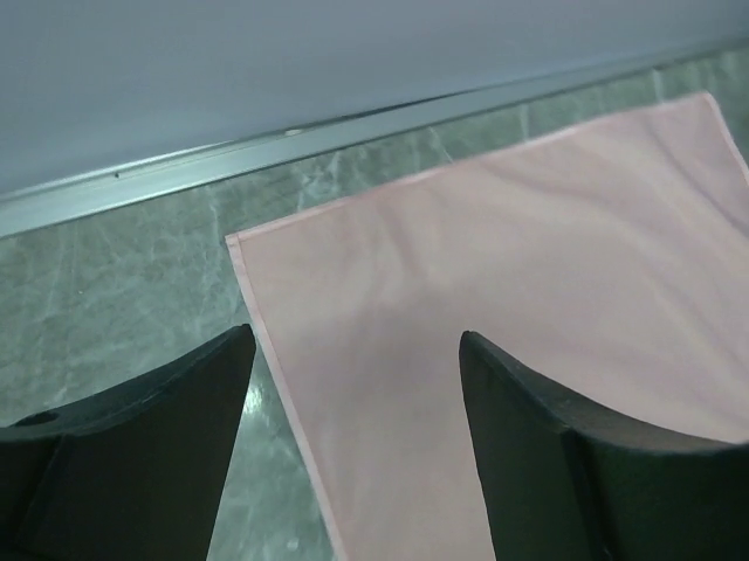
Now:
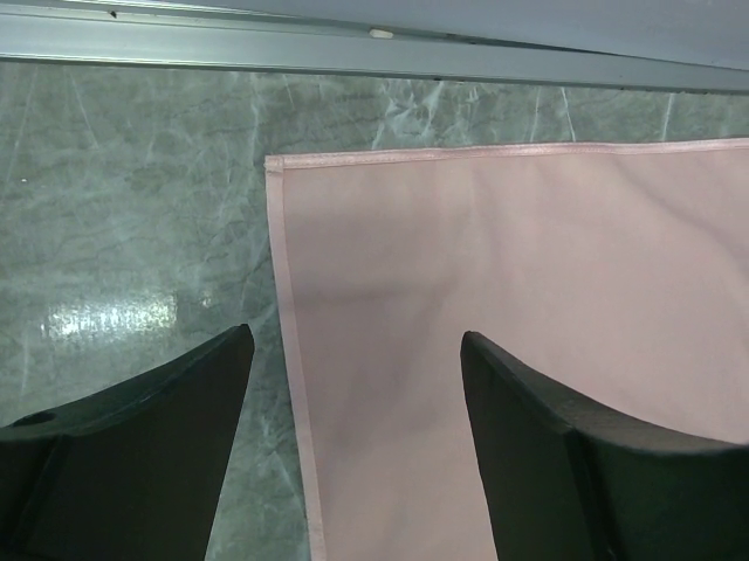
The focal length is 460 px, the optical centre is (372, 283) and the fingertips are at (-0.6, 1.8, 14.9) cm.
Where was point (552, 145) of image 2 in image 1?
[435, 169]
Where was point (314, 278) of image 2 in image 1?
[277, 310]
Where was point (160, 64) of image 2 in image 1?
[148, 198]
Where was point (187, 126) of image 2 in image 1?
[172, 232]
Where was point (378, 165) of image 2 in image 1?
[305, 220]
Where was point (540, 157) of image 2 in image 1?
[426, 180]
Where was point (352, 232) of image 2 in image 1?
[297, 270]
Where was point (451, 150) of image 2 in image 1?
[356, 195]
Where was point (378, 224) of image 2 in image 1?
[315, 261]
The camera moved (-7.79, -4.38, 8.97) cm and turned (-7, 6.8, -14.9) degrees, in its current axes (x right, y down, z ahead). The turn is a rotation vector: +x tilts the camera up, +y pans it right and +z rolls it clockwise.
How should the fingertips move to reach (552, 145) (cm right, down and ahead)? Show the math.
Match in image 1: (435, 169)
Lens distortion: small
Corrected for the turn = (435, 169) rotated by (7, -6.8, 14.9) degrees = (417, 123)
Parallax in x = 417 − 552 = -135 px
Pixels from centre = 417 − 372 = 45 px
Depth = (focal length × move right − pixels from centre × move ahead) ÷ parallax = (460 × (-7.79) − 45 × 8.97) ÷ (-135) = (-3583.4 − 403.65) ÷ (-135) = -3987.05 ÷ (-135) = 29.5 cm
Right of the camera ≈ 11.7 cm
Down from the camera ≈ -8.9 cm
From the fingertips = (right, down, depth) − fingertips = (11.7, -8.9, 29.5) − (-0.6, 1.8, 14.9) = (12.3, -10.7, 14.6) cm
Between the fingers? no
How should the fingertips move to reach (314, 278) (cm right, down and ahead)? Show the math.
Match in image 1: (277, 310)
Lens distortion: small
Corrected for the turn = (277, 310) rotated by (7, -6.8, 14.9) degrees = (222, 221)
Parallax in x = 222 − 314 = -92 px
Pixels from centre = 222 − 372 = -150 px
Depth = (focal length × move right − pixels from centre × move ahead) ÷ parallax = (460 × (-7.79) − (-150) × 8.97) ÷ (-92) = (-3583.4 − (-1345.5)) ÷ (-92) = -2237.9 ÷ (-92) = 24.3 cm
Right of the camera = (x − centre x) × depth ÷ focal length = (314 − 372) × 24.3 ÷ 460 = -3.1 cm
Down from the camera = (y − centre y) × depth ÷ focal length = (278 − 283) × 24.3 ÷ 460 = -0.3 cm
From the fingertips = (right, down, depth) − fingertips = (-3.1, -0.3, 24.3) − (-0.6, 1.8, 14.9) = (-2.5, -2.1, 9.4) cm
Between the fingers? no
